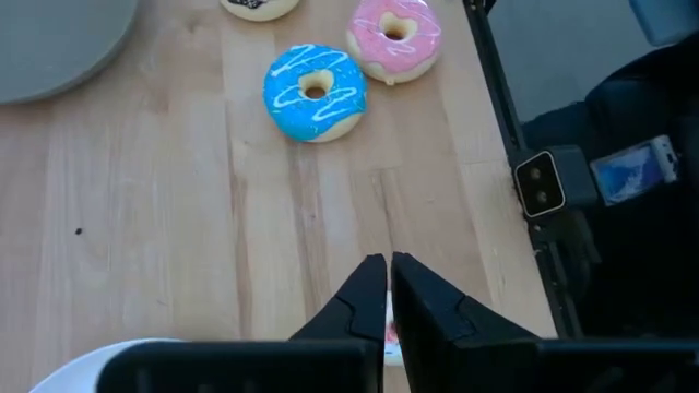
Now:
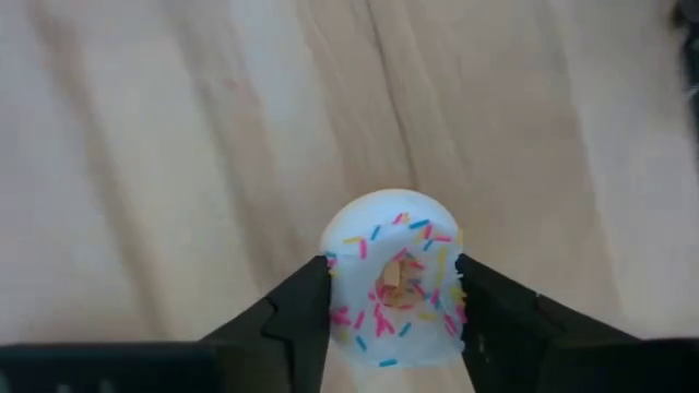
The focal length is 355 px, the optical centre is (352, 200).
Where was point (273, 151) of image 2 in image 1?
[327, 250]
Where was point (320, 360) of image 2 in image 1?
on the gripper
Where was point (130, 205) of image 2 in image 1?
[249, 267]
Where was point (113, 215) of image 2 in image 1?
[239, 271]
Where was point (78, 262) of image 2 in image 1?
[213, 293]
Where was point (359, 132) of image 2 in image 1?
[371, 247]
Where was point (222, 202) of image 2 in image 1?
[297, 272]
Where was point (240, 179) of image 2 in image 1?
[308, 262]
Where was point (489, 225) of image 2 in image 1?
hidden
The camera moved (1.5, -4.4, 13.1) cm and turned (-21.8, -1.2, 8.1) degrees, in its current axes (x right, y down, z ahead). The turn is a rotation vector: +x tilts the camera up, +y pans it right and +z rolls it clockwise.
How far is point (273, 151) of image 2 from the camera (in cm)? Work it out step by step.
In image 1: (327, 250)
Lens distortion: small
With the camera's turn undone = (327, 250) rotated by (21.8, 1.2, -8.1) degrees = (332, 116)
Shift in x = 332 − 273 = 59 px
Pixels from centre = 332 − 352 = -20 px
Depth = (focal length × move right − pixels from centre × move ahead) / shift = (355 × 1.5 − (-20) × 13.1) / 59 = (532.5 − (-262)) / 59 = 794.5 / 59 = 13.5 cm
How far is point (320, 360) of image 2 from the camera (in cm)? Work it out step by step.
In image 1: it moves with the camera, so can't triangulate
Estimated depth ≈ 8.5 cm
